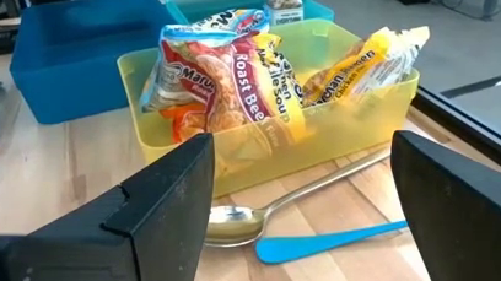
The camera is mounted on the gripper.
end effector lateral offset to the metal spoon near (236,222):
Left: 3.8 cm
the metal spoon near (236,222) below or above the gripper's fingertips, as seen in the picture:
Below
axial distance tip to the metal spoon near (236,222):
13.5 cm
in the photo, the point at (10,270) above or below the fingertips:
Below
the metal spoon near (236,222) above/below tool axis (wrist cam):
Down: 13.5 cm
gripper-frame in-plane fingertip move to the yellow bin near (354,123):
Right: 5.9 cm and down: 9.8 cm
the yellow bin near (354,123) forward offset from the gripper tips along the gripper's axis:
22.0 cm
